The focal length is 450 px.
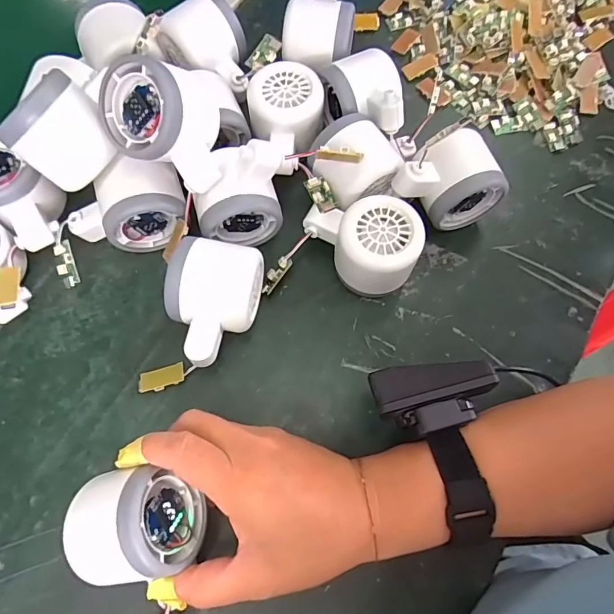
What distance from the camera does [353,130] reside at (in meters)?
0.321

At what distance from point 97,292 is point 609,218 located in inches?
16.01

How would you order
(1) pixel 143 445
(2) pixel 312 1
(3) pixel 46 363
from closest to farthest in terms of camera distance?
(1) pixel 143 445 → (3) pixel 46 363 → (2) pixel 312 1

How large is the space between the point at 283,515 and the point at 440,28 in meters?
0.429

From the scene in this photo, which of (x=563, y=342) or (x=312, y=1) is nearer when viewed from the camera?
(x=563, y=342)

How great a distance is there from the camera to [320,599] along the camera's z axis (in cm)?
27.1

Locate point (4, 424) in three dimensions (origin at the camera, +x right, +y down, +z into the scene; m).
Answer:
(-0.203, 0.079, 0.302)

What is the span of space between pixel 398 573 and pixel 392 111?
0.312 metres

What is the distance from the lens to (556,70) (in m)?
0.396

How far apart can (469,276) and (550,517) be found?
6.90 inches

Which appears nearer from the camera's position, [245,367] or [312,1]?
[245,367]

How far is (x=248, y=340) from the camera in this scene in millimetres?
327

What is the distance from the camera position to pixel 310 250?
1.170 ft

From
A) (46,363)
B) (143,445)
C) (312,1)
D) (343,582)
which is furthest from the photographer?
(312,1)

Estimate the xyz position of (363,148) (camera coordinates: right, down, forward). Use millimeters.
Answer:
(40, -112, 317)

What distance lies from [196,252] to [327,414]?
140mm

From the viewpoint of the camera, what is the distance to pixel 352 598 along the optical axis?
271 mm

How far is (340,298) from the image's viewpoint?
13.36 inches

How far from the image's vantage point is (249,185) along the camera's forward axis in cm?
30.9

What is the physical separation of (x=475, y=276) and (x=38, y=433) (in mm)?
332

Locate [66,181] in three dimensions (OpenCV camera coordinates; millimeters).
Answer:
(-160, -83, 301)

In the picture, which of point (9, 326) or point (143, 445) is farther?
point (9, 326)

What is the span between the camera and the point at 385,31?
42.7cm
